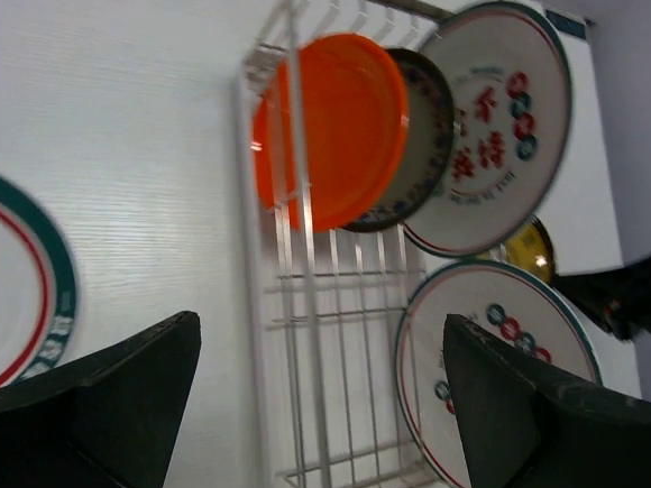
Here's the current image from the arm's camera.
(1) Name the object, the white plate seen at (496, 294) or the dish rack seen at (347, 473), that is closer to the gripper's fingertips.
Solution: The white plate.
(2) The dish rack seen at (347, 473) doesn't move. Which direction in the frame, up or down, does the similar teal-rimmed plate seen at (30, 274) have to travel to reach it?
Solution: Down.
(3) If you use the similar teal-rimmed plate seen at (30, 274) as a reference, is the dish rack seen at (347, 473) on the left or the right in the photo?
Solution: Right.
